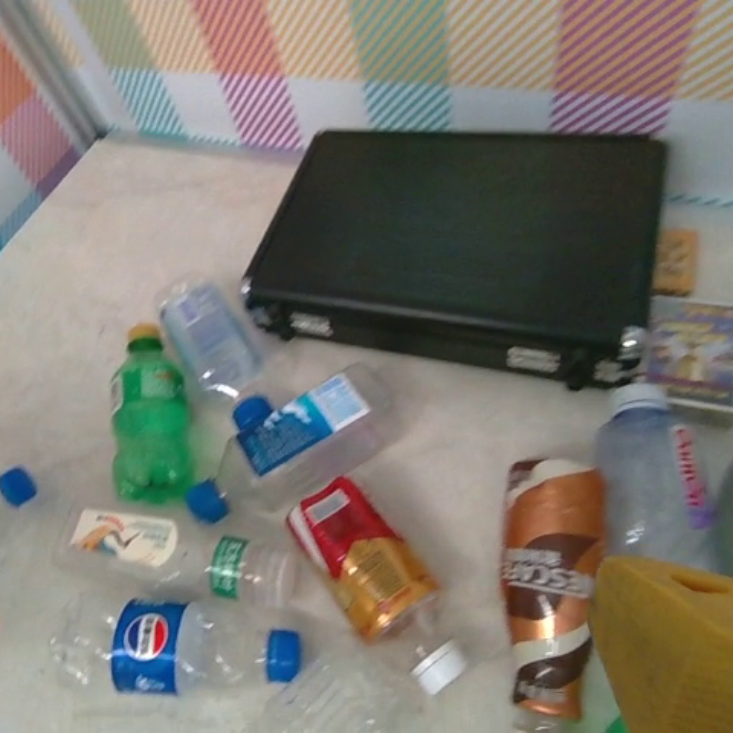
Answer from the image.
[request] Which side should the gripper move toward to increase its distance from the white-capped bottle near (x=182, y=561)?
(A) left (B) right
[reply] (B) right
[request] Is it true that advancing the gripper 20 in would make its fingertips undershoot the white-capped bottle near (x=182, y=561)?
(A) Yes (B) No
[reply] (B) No
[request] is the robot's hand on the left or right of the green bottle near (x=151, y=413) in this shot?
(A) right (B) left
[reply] (A) right
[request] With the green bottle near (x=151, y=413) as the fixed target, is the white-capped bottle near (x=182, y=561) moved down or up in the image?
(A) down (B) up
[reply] (B) up
